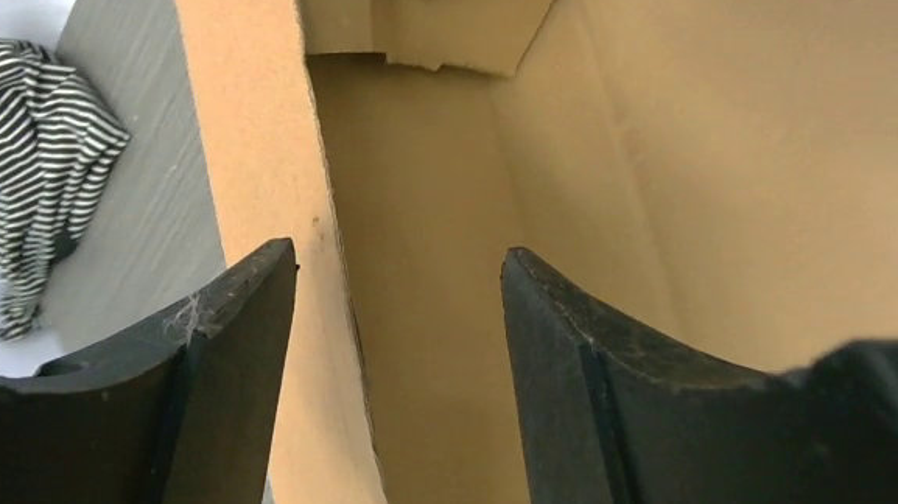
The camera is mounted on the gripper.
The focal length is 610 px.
### State the lateral offset of the box located at (x=668, y=119) with respect to the gripper tips. Use mm. Tell me briefly.
Around 127 mm right.

### What's the along-axis gap between the gripper tips and the box located at (x=668, y=119), in mm? Tell me briefly.
About 123 mm along the axis.

